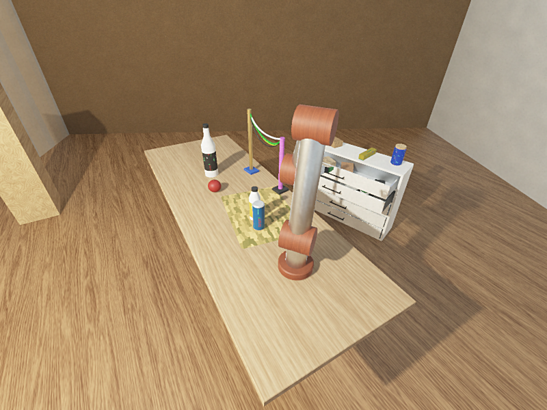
By my estimate, the can @ (258, 214) is 46.7 in from the camera.
By my estimate, pixel (477, 370) is 59.8 in from the camera.
By my estimate, the bottle @ (208, 154) is 60.1 in from the camera.
By my estimate, pixel (303, 264) is 40.3 in from the camera.
By my estimate, pixel (239, 275) is 41.0 in from the camera.
